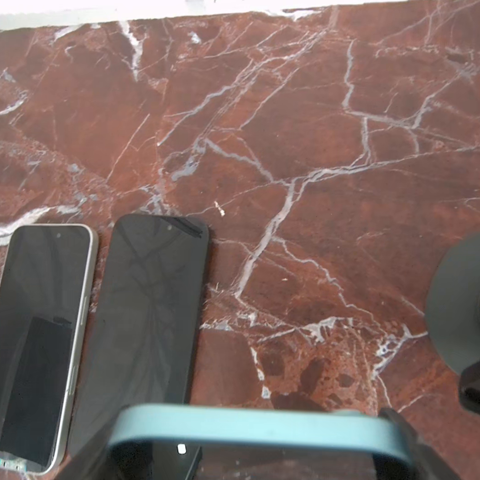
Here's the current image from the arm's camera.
Would moving the gripper 5 cm in its pointing direction leave it still before the black phone at 148,330? Reply YES or NO.
YES
Quick check: fingertips to the silver-edged phone at 33,339, along the approach axis, how far? Tell me briefly.
Something like 9.9 cm.
How far should the hand move laterally to line up with the silver-edged phone at 33,339? Tell me briefly.
Maybe 14.5 cm to the left.
Identify whether the phone stand at 461,310 is left or right of the gripper in the image. Tell me briefly.
Should be right.
How far to go forward till I'm level with the phone stand at 461,310? Tell me briefly.
The phone stand at 461,310: 7.2 cm.
aim check on the black phone at 148,330, tolerance 5.1 cm
Reply YES or NO.
NO
